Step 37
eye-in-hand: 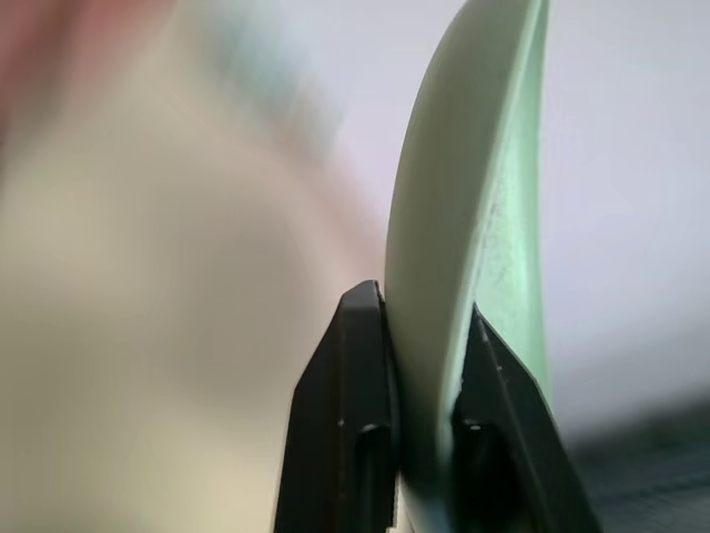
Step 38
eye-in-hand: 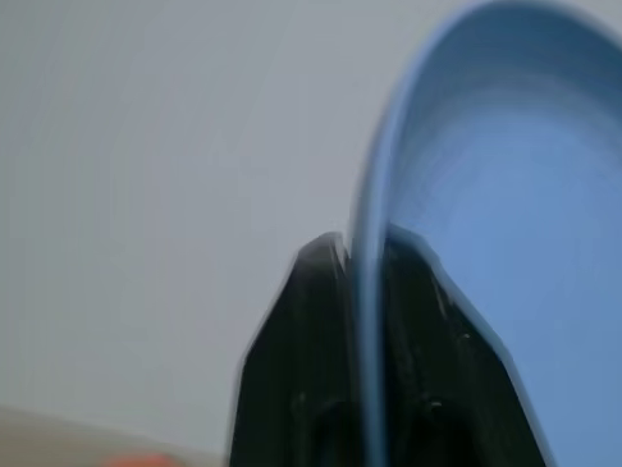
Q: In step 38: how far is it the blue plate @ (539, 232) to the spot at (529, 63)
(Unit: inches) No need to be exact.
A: 2
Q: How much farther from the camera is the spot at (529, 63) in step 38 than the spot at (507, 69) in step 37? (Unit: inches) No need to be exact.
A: 3
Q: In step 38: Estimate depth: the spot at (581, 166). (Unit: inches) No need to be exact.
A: 7
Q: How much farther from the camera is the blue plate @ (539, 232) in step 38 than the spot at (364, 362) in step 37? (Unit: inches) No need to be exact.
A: 3
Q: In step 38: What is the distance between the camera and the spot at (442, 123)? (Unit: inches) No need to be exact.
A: 5
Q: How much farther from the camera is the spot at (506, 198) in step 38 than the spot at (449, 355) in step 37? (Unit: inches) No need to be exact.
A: 3
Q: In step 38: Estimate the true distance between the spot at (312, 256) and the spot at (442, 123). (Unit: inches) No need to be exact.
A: 3
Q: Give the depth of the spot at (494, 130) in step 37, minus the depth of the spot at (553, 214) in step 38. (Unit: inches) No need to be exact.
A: -4
